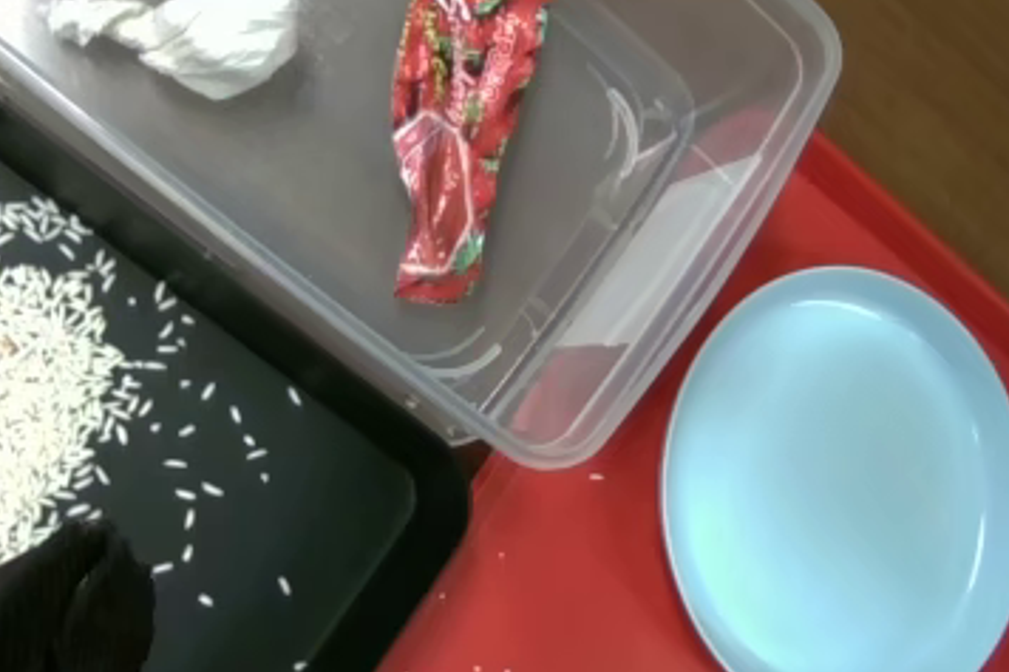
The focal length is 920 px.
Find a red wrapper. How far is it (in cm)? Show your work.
Position in the image: (477, 24)
Endpoints: (392, 123), (506, 150)
Size in the image = √((506 − 392)² + (150 − 123)²) = 117 px
True size ≈ 4.4 cm
Distance from the camera = focal length × true size ÷ size in the image = 920 × 4.4 ÷ 117 = 34.6 cm
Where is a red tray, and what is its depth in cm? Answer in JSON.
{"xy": [551, 662], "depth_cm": 33.5}
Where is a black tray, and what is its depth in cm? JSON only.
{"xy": [350, 525], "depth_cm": 31.8}
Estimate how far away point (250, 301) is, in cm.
30.8
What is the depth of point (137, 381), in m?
0.302
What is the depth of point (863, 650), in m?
0.383
